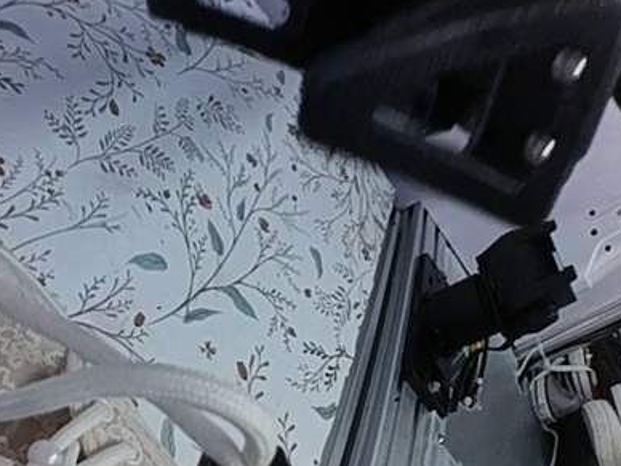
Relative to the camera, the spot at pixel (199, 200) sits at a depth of 33 cm.
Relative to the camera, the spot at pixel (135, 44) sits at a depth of 35 cm.
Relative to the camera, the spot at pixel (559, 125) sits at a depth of 12 cm.
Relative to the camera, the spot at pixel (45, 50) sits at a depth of 27 cm.
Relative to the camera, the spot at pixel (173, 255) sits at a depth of 29 cm.
